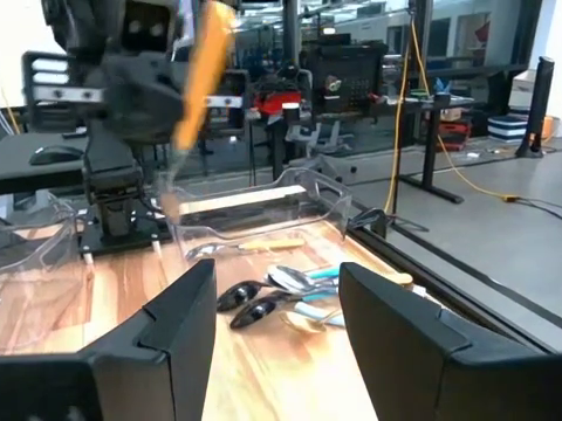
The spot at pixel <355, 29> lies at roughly 376.3 centimetres from the camera.
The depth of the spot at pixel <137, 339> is 6.0 centimetres.
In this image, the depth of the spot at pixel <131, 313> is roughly 45.7 centimetres.
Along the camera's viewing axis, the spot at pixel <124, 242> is 59.2 centimetres out.
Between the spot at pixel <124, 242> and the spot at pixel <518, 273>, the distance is 222.4 centimetres.
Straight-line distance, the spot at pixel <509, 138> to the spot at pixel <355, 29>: 226.7 centimetres.
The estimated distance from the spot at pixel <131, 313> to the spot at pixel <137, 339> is 44.3 centimetres.
